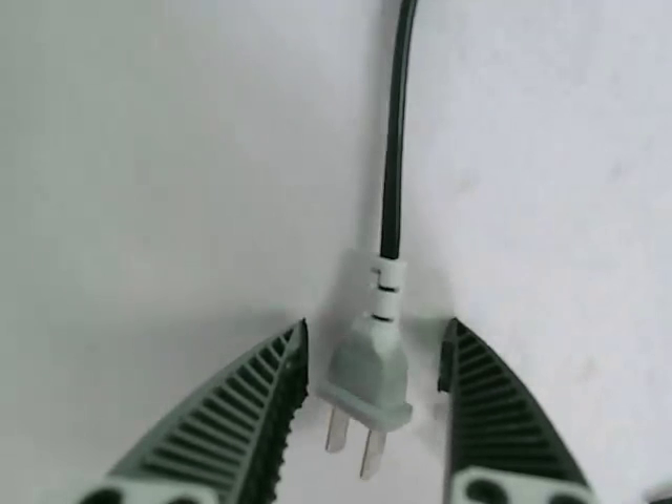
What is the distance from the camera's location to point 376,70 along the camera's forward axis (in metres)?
0.117

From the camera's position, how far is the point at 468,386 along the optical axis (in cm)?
10.2

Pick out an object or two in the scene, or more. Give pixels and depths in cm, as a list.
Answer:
- grey-white two-prong plug [368, 372]: 11.1 cm

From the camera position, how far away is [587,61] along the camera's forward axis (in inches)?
4.29

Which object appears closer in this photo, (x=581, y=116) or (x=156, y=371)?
(x=581, y=116)

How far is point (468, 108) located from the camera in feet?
0.375

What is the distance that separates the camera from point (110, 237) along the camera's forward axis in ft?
0.451

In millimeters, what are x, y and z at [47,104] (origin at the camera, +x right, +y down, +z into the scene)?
(-76, -40, 126)

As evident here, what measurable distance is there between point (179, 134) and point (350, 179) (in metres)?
0.047

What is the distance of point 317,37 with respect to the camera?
4.56 inches

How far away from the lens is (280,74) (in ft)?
0.393

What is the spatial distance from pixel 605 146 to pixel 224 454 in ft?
0.359

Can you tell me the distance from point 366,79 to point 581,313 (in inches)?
3.28

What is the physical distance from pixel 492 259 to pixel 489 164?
2.5 cm

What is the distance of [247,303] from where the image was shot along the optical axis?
13.9cm

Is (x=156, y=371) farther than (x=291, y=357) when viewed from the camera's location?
Yes

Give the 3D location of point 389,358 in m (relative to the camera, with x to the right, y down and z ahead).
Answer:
(0.012, 0.024, 0.110)
